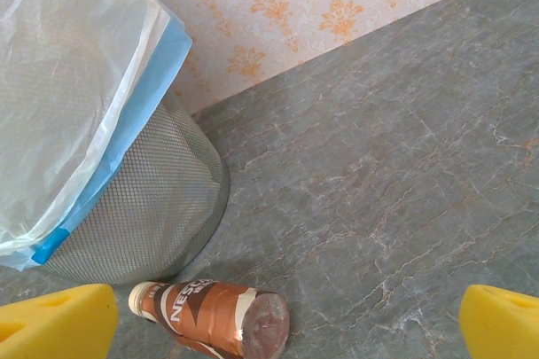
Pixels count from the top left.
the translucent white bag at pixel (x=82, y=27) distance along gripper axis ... 16.9 centimetres
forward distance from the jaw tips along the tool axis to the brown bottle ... 9.6 centimetres
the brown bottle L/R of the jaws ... left
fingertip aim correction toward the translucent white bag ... left: 13.2 centimetres and up: 5.9 centimetres
